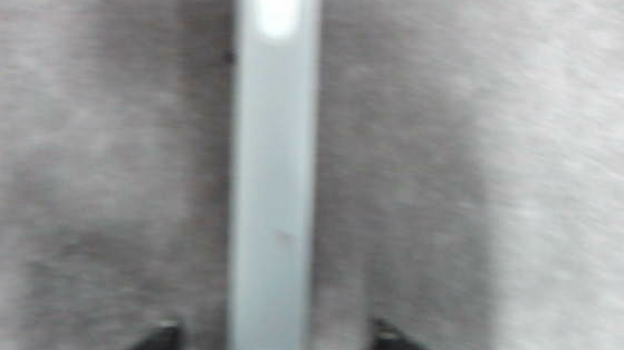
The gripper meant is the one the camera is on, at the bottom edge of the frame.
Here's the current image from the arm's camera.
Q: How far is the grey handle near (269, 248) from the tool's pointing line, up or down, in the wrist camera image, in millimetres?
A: up 26 millimetres
